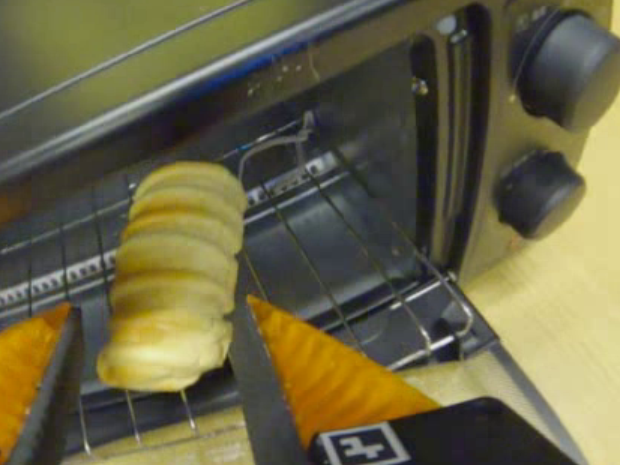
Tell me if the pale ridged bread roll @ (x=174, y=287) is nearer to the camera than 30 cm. Yes.
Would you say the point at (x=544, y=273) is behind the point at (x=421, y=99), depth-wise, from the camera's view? Yes.
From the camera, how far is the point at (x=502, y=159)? 14.3 cm.
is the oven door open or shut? open
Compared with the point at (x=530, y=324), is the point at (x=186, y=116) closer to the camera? Yes.
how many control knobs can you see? Two black knobs are visible.
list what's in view A toaster oven with a wire rack and knobs, a ridged bread roll, and orange and black gripper fingers on a pale yellowish surface.
